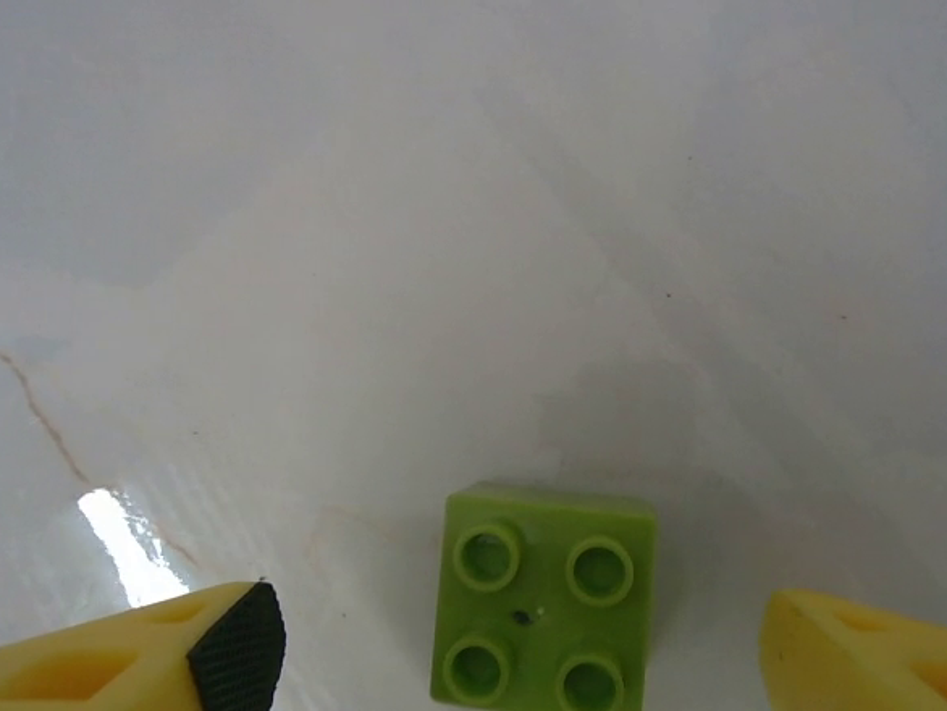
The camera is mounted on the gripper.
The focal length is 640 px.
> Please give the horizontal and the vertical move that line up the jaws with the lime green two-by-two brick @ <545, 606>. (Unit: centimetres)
0.4 cm to the right / 0.1 cm up
